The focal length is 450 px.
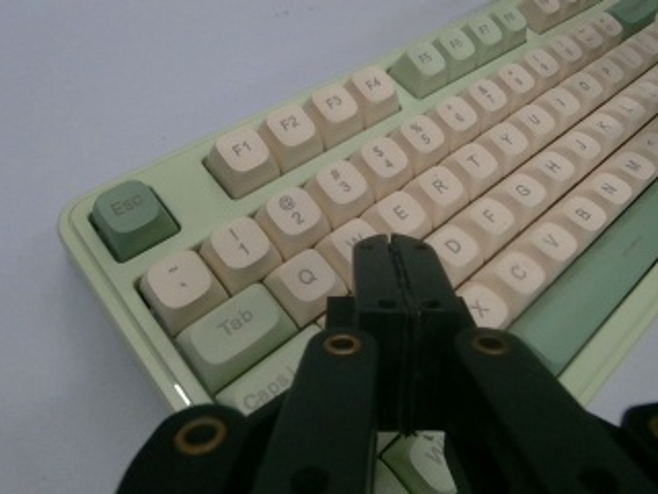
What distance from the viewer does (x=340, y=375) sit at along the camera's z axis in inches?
2.44

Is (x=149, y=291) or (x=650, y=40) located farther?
(x=650, y=40)

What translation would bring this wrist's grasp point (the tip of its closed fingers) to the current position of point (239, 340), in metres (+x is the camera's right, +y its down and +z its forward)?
(-0.036, 0.016, 0.002)

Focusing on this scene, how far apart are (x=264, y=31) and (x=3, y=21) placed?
0.423 feet

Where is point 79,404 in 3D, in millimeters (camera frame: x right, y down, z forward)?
(-74, 47, 133)

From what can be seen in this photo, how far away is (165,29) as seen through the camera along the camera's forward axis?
234mm

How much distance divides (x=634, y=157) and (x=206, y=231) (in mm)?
161

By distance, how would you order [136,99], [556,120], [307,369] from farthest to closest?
[136,99] > [556,120] > [307,369]

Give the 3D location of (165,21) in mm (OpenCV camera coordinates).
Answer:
(-86, -119, 238)

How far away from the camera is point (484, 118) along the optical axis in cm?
17.0

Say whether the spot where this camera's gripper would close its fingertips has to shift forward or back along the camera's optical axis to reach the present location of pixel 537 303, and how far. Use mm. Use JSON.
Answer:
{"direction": "forward", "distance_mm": 21}

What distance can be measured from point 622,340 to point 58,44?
27.1cm

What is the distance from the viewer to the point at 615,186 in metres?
0.159

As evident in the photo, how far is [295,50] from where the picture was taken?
23.4cm

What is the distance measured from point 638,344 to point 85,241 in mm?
188

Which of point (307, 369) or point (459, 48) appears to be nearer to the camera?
point (307, 369)

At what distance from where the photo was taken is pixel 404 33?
0.250m

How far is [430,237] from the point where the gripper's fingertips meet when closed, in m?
0.035

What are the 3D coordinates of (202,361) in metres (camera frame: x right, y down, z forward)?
(-0.031, 0.028, 0.112)

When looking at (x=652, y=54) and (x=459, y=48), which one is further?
(x=652, y=54)

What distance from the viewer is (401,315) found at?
7.4 centimetres

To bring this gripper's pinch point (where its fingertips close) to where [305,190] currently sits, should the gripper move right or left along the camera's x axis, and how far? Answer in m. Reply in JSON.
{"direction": "left", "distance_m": 0.020}

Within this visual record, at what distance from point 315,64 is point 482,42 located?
83 mm

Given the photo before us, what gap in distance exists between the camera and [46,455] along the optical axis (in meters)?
0.125

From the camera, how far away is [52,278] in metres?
0.154

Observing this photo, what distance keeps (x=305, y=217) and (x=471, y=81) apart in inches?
4.07

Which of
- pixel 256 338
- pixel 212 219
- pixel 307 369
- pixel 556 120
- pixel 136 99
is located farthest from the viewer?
pixel 136 99
